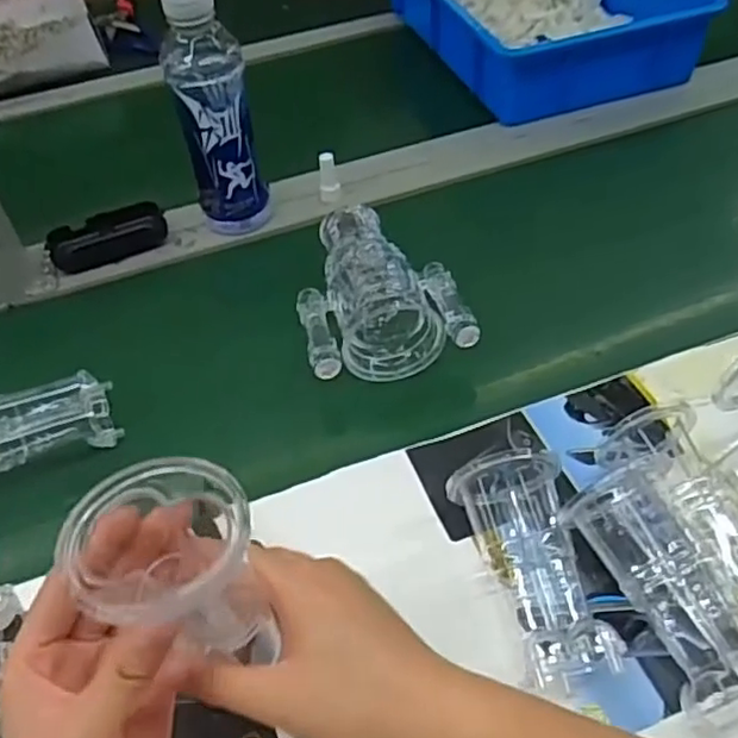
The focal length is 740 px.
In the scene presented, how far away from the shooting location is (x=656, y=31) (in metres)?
0.824

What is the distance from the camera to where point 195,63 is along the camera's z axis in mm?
616

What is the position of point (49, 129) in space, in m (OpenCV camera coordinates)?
(-0.420, -0.315, 0.970)

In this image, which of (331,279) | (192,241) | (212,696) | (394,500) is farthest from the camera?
(192,241)

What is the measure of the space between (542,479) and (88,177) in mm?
795

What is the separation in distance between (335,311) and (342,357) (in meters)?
0.055

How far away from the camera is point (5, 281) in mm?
669

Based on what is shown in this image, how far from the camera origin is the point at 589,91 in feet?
2.805

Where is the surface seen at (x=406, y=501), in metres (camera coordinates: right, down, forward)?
(0.026, 0.093, 0.519)

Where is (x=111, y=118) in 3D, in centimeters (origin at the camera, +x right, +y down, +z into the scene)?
(-34.4, -33.4, 98.4)

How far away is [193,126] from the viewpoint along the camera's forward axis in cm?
64.7

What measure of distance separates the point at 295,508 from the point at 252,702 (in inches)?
8.63

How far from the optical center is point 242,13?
114.5 centimetres

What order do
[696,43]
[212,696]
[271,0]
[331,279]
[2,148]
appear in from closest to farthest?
[212,696]
[331,279]
[696,43]
[2,148]
[271,0]

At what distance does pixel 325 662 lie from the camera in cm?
29.1

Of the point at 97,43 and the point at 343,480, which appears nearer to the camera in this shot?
the point at 343,480

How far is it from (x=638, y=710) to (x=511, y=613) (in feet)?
0.272

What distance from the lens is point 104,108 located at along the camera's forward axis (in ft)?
3.207

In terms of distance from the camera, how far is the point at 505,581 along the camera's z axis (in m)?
0.434

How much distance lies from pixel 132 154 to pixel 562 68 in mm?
571

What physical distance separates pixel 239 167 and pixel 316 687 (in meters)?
0.510

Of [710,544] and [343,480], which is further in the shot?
[343,480]

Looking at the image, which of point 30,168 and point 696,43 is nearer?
point 696,43
